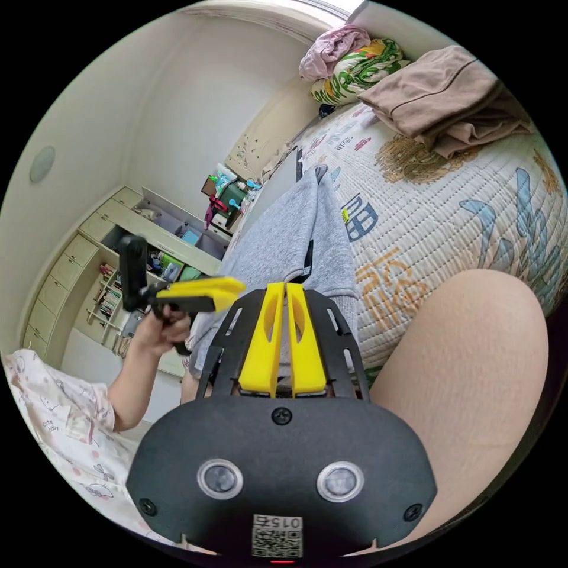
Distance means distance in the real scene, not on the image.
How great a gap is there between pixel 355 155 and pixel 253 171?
2.330 m

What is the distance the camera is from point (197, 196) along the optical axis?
2352mm

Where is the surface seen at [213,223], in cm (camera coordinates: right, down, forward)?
(-110.7, -102.7, 234.2)

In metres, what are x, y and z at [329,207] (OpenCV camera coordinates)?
(0.068, -0.123, 0.227)

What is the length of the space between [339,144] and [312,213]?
32.9 cm

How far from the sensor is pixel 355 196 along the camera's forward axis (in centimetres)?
20.4

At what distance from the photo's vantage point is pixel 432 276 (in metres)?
0.101

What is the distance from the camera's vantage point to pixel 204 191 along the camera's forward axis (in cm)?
229.9

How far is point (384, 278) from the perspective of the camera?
136 mm

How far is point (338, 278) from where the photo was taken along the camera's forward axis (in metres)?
0.154

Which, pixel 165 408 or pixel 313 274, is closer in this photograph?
pixel 313 274

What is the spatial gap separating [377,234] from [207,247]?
3586 mm

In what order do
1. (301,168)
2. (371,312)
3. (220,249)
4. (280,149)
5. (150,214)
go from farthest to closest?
(220,249), (150,214), (280,149), (301,168), (371,312)

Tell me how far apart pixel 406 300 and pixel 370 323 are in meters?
0.038

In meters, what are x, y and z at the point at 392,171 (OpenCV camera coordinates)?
(0.141, -0.154, 0.156)

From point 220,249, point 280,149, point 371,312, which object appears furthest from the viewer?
point 220,249

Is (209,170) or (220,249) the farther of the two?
(220,249)

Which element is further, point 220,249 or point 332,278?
point 220,249

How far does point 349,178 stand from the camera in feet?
0.777

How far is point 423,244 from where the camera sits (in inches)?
4.32

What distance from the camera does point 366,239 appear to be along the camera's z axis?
0.163 meters

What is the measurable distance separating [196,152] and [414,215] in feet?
9.496

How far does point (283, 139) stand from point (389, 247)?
2.348 meters
